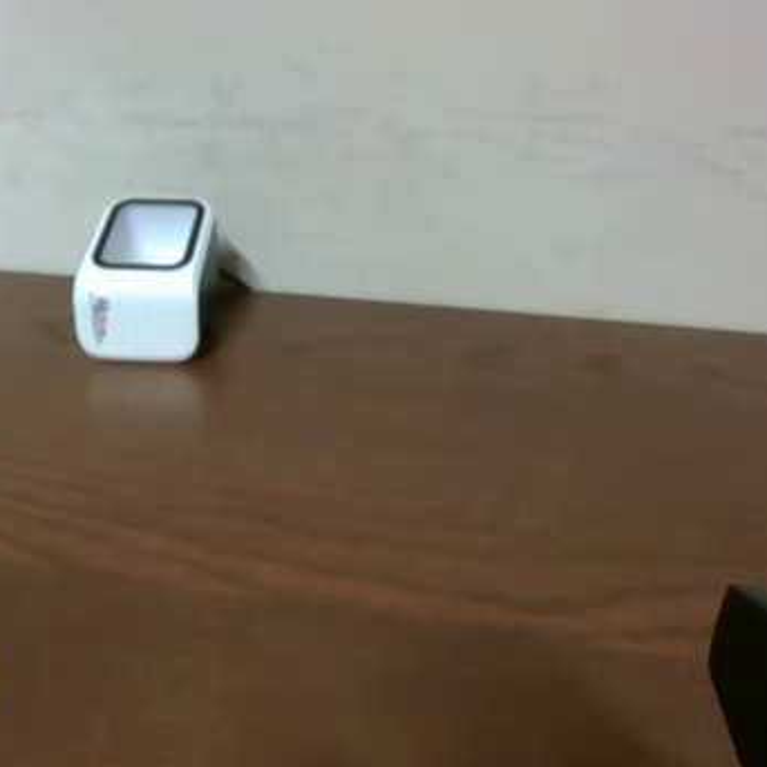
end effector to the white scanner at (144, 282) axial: 39.1 centimeters
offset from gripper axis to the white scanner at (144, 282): Left by 12.4 centimeters and down by 5.6 centimeters
